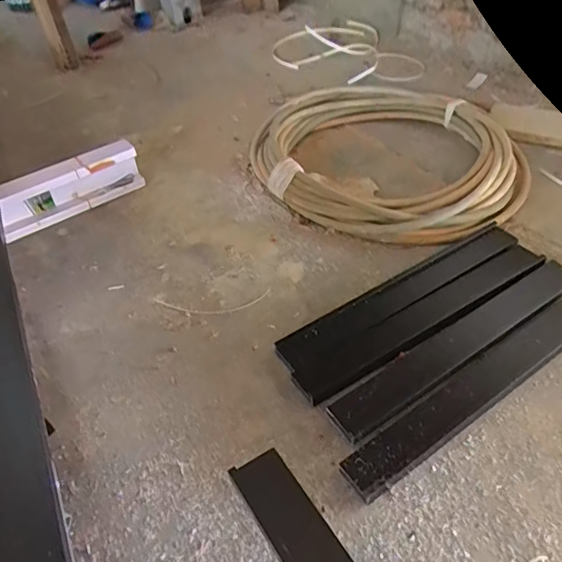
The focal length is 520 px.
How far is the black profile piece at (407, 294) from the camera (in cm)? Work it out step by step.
Opposite edges: (282, 358), (504, 231)
Real size ≈ 34.5 cm
Size in the image = √((504 − 282)² + (358 − 231)²) = 256 px
Distance from the camera = focal length × real size / size in the image = 520 × 34.5 / 256 = 70.1 cm
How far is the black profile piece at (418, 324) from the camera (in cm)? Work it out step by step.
Opposite edges: (304, 389), (531, 253)
Real size ≈ 33.7 cm
Size in the image = √((531 − 304)² + (389 − 253)²) = 265 px
Distance from the camera = focal length × real size / size in the image = 520 × 33.7 / 265 = 66.1 cm
